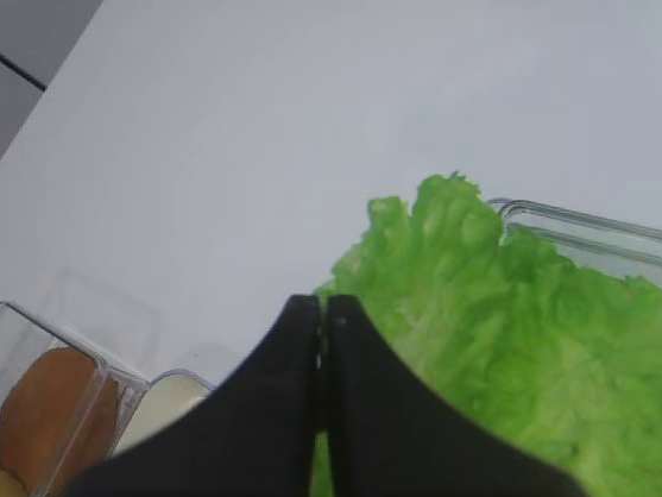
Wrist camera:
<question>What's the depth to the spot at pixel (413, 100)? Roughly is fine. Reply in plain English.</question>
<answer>The depth of the spot at pixel (413, 100) is 0.37 metres.</answer>
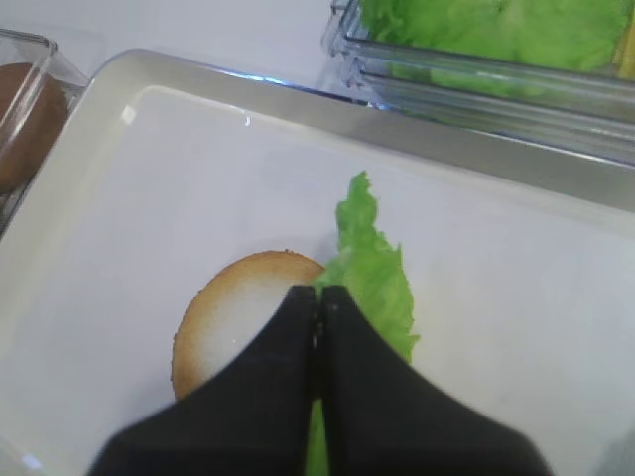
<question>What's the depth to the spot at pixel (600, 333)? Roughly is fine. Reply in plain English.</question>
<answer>The depth of the spot at pixel (600, 333) is 0.19 metres.</answer>
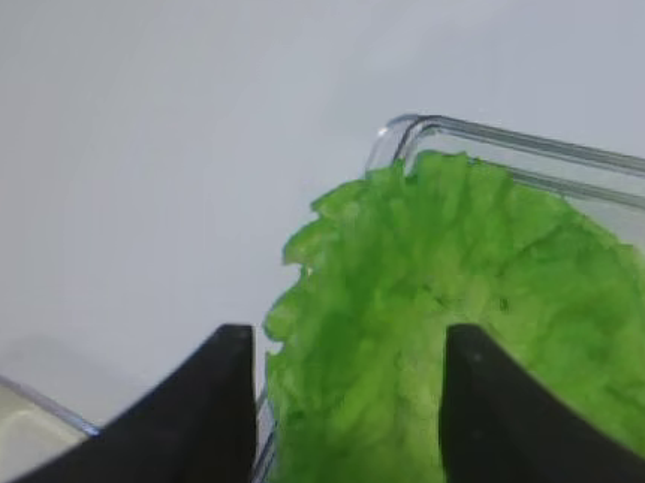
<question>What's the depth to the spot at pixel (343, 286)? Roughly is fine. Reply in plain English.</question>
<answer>The depth of the spot at pixel (343, 286) is 0.18 metres.</answer>
